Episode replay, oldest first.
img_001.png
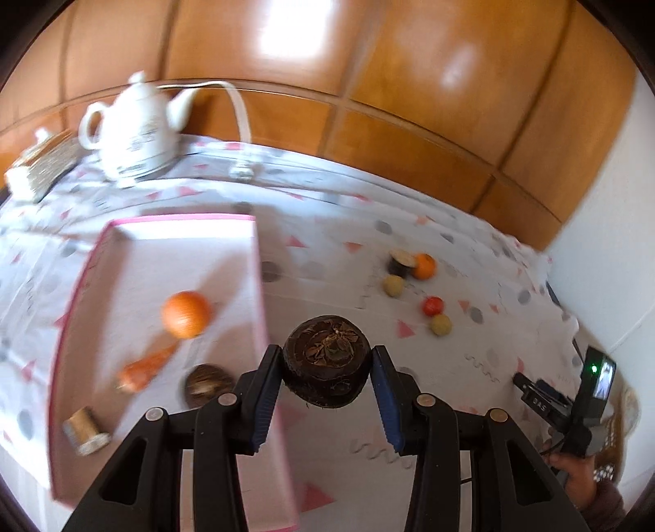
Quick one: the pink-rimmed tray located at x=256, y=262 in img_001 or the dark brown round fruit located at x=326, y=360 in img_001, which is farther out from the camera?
the pink-rimmed tray
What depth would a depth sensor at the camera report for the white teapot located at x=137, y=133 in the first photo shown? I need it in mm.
about 254 millimeters
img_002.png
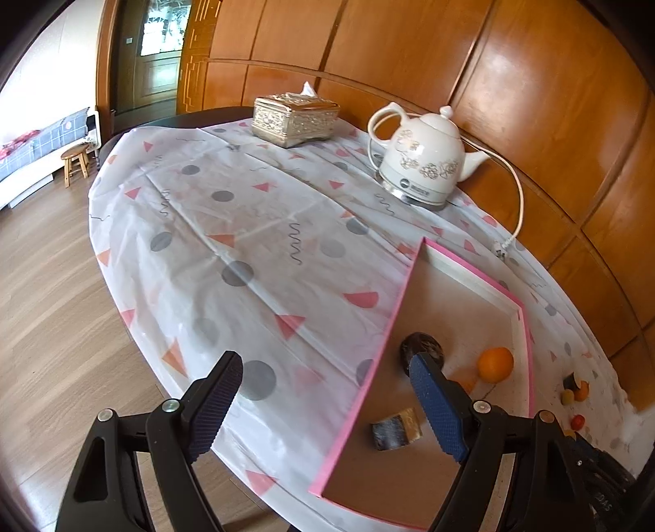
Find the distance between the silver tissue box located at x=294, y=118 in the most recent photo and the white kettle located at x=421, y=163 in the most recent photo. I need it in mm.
about 259 millimeters
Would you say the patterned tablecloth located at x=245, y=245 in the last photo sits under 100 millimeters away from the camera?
no
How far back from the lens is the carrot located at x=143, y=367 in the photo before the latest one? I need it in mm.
about 147 millimeters
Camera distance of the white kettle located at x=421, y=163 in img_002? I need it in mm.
about 367 millimeters
